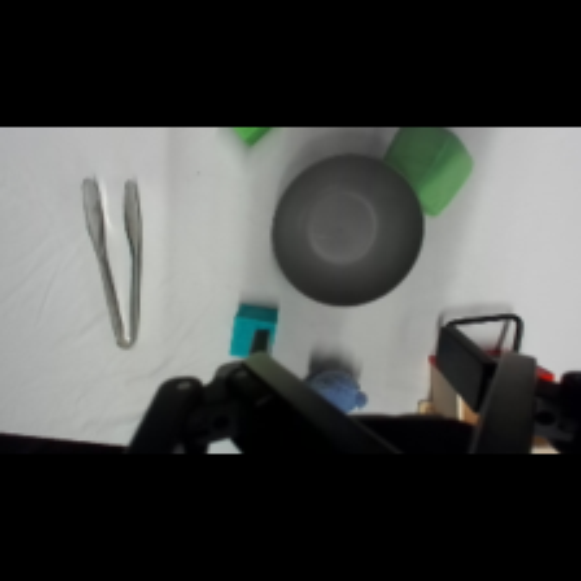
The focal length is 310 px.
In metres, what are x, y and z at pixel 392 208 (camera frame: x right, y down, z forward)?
(0.126, -0.107, 0.391)

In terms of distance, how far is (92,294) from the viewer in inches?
17.78

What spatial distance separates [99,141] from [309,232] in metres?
0.290

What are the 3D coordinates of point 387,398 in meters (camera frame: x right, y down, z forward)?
(0.151, 0.164, 0.494)

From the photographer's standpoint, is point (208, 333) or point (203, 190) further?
point (208, 333)

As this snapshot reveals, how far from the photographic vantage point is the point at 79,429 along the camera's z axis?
1.681 feet

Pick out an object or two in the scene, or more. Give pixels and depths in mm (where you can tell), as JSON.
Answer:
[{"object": "pale-blue cloth", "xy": [338, 387], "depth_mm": 408}, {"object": "grey bowl", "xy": [348, 229], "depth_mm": 419}, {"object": "small teal blue cube", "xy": [255, 328]}, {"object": "black handle", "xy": [520, 330], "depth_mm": 450}]

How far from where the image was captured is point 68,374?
48.6 centimetres

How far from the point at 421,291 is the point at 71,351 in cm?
52.8

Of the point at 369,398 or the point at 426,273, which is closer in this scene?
the point at 426,273

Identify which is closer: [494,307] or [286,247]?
[286,247]

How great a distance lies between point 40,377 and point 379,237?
1.814 ft

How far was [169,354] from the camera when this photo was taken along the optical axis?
47.7cm

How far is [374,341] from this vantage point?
46.9cm

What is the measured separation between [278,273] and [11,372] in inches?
17.48

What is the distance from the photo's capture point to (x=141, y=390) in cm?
49.3

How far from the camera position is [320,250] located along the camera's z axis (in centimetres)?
42.8

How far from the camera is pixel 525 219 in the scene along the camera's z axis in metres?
0.419
